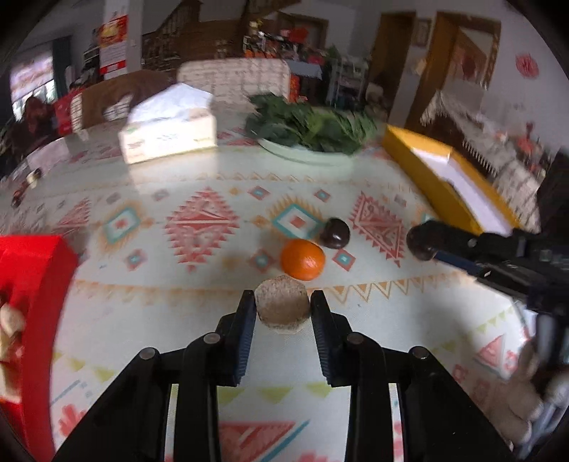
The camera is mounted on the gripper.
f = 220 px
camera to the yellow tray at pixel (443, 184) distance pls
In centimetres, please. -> 23.9 cm
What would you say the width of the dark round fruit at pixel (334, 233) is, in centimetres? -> 2.5 cm
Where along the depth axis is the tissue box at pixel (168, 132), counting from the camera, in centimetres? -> 24.3 cm
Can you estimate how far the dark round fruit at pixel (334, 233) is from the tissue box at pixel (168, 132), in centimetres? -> 25.4 cm
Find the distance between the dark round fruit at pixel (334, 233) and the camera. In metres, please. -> 0.178 m
